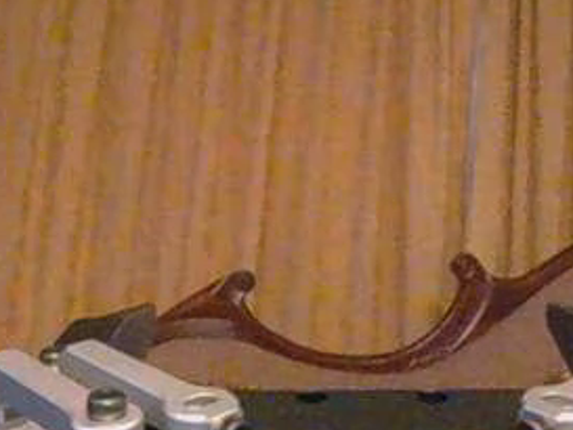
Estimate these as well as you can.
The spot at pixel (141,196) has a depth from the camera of 8.2 feet.
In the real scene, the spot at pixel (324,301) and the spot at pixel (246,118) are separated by 2.0 feet, point to point.
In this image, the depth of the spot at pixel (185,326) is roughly 6.6 feet.
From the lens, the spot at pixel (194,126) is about 8.3 feet away.
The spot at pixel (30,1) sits 8.1 feet from the camera.
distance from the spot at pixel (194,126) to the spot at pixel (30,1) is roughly 2.1 feet
